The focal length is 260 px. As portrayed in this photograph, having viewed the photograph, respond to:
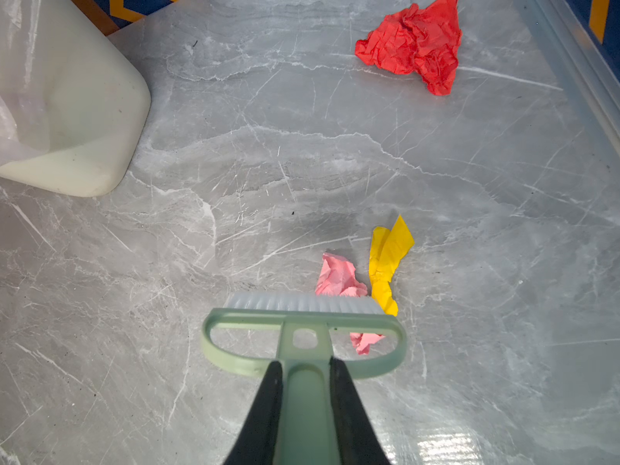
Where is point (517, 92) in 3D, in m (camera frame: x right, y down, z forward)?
(0.200, -0.126, 0.250)

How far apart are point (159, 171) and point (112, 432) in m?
0.276

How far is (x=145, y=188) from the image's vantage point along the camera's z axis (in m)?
0.332

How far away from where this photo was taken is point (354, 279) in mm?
249

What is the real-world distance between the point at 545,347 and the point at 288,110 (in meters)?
0.317

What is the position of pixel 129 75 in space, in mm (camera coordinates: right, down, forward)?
(-227, -186, 320)

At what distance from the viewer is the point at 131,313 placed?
0.300 m

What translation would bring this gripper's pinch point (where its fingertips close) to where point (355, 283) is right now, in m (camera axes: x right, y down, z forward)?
(0.045, -0.003, 0.151)

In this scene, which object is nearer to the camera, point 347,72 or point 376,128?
point 376,128

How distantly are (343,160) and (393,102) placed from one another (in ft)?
0.259

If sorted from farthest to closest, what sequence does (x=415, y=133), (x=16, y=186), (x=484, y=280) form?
(x=16, y=186) → (x=415, y=133) → (x=484, y=280)

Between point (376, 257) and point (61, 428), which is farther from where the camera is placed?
point (61, 428)

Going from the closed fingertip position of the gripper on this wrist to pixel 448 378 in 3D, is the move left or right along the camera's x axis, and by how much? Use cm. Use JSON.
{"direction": "right", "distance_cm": 11.6}

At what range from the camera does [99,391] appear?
11.44 inches

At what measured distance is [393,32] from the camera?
264 millimetres

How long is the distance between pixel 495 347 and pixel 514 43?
0.274 meters

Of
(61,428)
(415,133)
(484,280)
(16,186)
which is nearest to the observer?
(484,280)

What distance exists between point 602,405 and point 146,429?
391mm

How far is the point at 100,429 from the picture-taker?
282mm

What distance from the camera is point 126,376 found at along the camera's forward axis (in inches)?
11.28

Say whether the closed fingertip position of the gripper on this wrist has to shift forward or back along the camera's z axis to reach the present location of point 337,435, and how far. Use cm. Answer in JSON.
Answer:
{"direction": "back", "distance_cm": 3.2}

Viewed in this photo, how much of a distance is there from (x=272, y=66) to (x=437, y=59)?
0.190 m

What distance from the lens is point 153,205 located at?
0.324 meters

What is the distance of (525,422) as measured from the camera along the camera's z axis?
203 millimetres

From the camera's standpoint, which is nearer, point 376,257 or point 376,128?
point 376,257

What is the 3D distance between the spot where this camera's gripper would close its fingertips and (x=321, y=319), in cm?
2.9

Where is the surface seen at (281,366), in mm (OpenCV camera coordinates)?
(-9, 41, 87)
